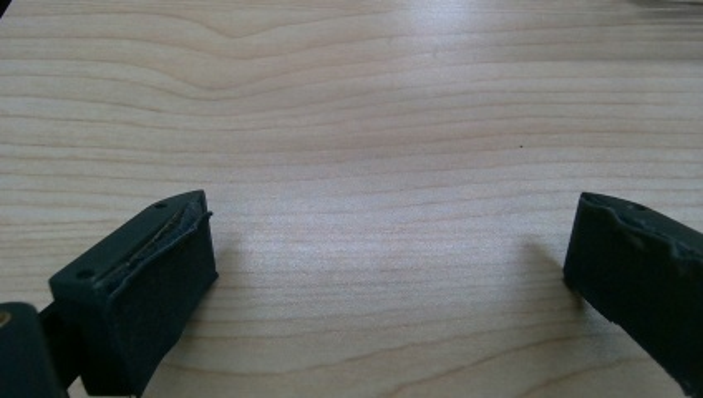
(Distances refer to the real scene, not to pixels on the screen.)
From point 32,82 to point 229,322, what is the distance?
0.364 ft

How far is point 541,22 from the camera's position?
0.134 m

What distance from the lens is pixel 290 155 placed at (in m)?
0.111

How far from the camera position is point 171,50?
128 mm

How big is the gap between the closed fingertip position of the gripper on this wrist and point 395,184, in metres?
0.008

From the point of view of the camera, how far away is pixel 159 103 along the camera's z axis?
11.9cm

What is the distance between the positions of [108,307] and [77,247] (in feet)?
0.198

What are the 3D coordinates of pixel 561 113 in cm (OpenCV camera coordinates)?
(6.9, -2.8, 11.7)

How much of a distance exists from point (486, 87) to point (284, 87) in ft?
0.225

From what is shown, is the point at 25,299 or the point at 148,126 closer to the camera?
the point at 25,299

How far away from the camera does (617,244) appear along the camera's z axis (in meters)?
0.066

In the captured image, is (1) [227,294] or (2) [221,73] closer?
(1) [227,294]

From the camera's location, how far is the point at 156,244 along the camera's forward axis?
0.065 meters

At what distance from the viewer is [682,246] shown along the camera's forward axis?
5.6 centimetres

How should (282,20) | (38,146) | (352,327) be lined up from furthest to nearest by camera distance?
(282,20) → (38,146) → (352,327)

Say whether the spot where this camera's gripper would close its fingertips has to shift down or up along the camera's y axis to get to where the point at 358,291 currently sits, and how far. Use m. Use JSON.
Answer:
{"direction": "down", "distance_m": 0.022}

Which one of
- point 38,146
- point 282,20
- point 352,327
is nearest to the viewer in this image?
point 352,327

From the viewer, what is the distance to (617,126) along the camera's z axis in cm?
11.5

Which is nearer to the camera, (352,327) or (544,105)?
(352,327)

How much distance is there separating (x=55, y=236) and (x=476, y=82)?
13.8 centimetres

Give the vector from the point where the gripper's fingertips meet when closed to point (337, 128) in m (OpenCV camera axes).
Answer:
(-0.014, -0.025, 0.003)

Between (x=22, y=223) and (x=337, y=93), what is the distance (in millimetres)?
101

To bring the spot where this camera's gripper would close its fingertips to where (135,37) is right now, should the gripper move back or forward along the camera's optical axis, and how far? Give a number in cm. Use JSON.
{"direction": "forward", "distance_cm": 1.9}

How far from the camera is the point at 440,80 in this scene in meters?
0.123

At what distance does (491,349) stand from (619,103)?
9.3 centimetres

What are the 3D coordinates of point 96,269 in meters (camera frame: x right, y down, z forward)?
(-0.040, 0.011, 0.056)

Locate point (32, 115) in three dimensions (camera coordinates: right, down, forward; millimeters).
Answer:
(-105, -28, 117)
